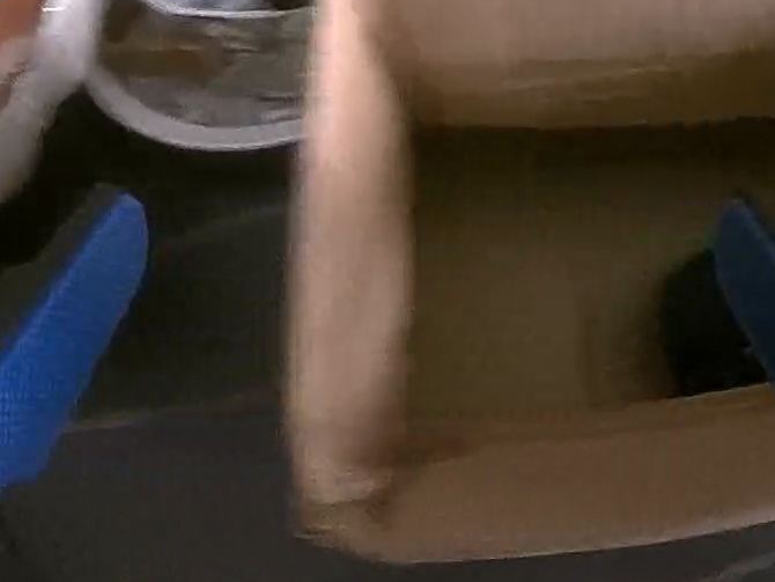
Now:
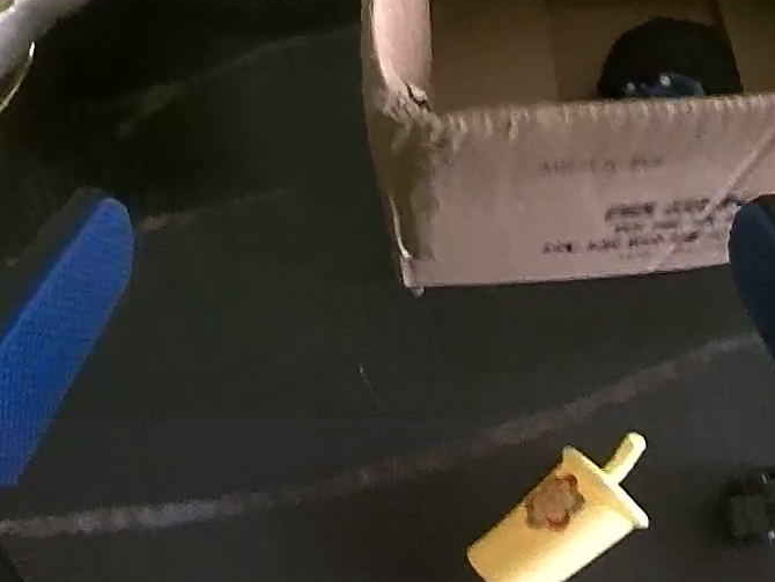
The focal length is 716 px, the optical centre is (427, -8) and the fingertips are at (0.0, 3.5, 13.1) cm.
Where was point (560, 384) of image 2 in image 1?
out of view
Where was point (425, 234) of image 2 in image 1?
[395, 540]
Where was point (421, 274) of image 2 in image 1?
[397, 557]
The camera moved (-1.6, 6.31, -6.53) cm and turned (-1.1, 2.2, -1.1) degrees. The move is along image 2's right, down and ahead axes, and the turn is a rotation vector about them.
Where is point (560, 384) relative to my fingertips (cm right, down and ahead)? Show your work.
In image 1: out of view, so can't triangulate
Depth ≈ 25.0 cm
Right of the camera ≈ 5.3 cm
Down from the camera ≈ 15.6 cm
From the fingertips = (right, down, depth) - fingertips = (5.3, 15.6, 25.0) - (0.0, 3.5, 13.1) = (5.3, 12.1, 11.9) cm
Would the fingertips close on that exact spot? no
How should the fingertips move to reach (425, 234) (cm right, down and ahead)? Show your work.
In image 1: (395, 540)
Lens distortion: too large to triangulate
Depth ≈ 21.9 cm
Right of the camera ≈ -0.1 cm
Down from the camera ≈ 7.7 cm
From the fingertips = (right, down, depth) - fingertips = (-0.1, 7.7, 21.9) - (0.0, 3.5, 13.1) = (-0.1, 4.2, 8.8) cm
Would the fingertips close on that exact spot? no
